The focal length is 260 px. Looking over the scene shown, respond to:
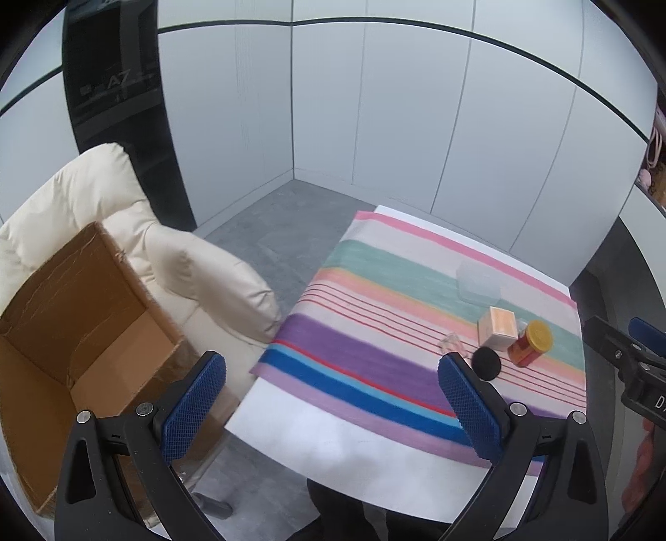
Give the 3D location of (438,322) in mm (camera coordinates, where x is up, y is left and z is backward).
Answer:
(-65, -167, -372)

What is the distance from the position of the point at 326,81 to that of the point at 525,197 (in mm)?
1112

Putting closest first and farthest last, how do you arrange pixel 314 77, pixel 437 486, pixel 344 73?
pixel 437 486 → pixel 344 73 → pixel 314 77

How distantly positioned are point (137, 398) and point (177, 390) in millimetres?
101

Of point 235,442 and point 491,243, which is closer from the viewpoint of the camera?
point 235,442

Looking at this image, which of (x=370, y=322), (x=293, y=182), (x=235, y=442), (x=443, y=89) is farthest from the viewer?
(x=293, y=182)

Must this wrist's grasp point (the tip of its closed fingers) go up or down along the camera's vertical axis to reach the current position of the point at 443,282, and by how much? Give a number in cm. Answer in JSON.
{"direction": "up", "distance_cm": 3.2}

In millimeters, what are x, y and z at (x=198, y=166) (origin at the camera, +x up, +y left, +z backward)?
(511, 592, -942)

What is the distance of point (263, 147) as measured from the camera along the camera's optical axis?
122.2cm

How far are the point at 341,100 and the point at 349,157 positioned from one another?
32.5 cm

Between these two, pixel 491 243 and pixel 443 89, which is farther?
pixel 491 243

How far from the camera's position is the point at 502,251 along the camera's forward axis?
3.623 feet

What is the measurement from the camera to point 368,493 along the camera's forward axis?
215 millimetres

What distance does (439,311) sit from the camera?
0.385m

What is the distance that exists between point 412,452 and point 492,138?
1.139 meters

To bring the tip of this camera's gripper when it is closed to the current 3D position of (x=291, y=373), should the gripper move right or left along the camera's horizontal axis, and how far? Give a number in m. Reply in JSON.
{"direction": "left", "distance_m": 0.051}

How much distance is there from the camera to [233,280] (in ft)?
1.099

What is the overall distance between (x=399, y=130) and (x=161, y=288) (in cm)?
114.5

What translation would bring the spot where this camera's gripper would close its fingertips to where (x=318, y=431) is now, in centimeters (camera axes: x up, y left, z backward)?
(-14.4, 1.6, -13.5)

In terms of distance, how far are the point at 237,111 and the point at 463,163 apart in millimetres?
1069

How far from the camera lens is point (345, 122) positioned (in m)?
1.137

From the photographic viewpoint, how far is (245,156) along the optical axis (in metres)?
1.152

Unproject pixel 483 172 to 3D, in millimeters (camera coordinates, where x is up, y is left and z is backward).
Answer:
(487, -683, -922)

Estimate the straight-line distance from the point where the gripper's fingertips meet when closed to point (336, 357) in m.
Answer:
0.212

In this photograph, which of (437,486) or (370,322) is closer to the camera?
(437,486)

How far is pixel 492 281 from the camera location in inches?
15.71

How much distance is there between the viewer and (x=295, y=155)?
1455 millimetres
